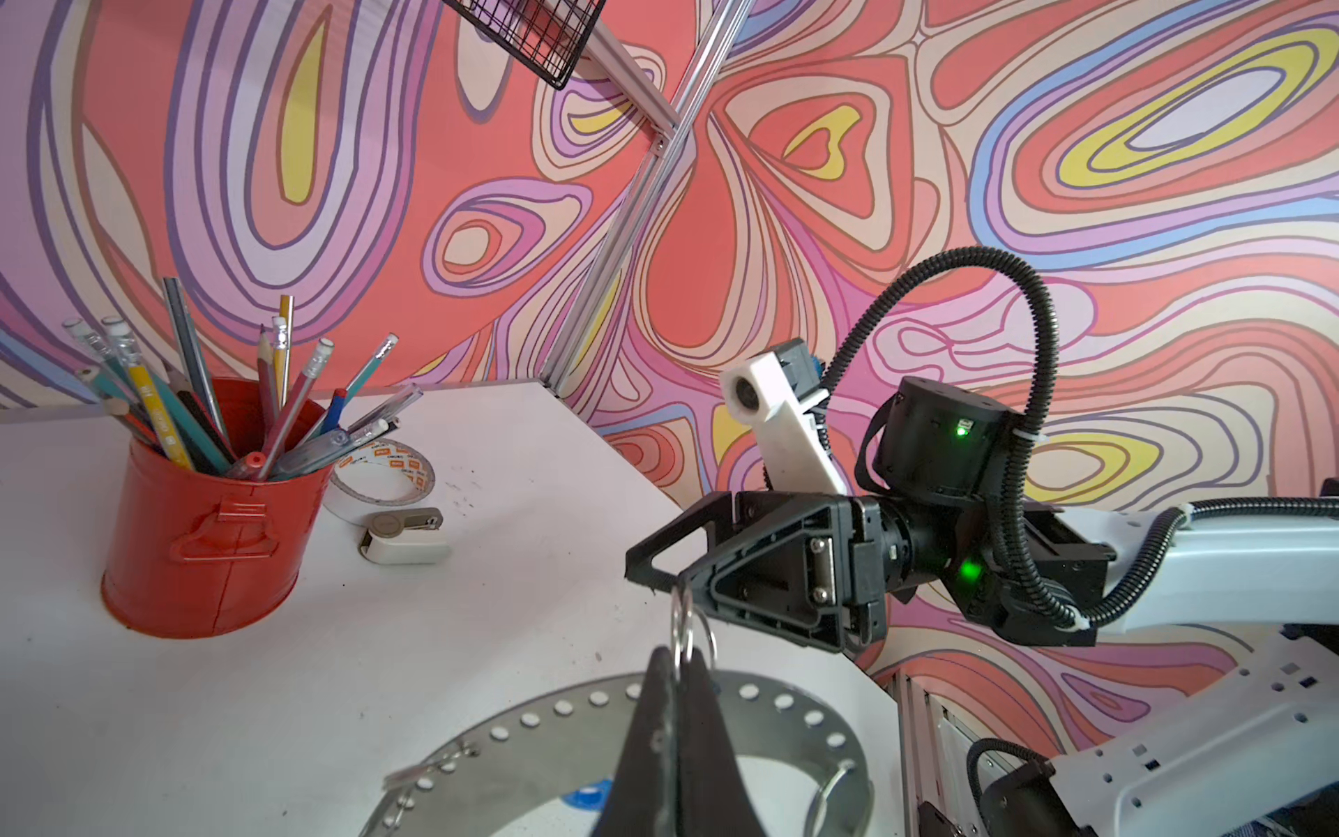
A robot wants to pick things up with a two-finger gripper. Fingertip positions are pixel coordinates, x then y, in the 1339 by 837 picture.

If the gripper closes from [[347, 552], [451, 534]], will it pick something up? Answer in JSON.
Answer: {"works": true}

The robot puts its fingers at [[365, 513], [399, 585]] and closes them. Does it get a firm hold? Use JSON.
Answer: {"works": false, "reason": "blocked"}

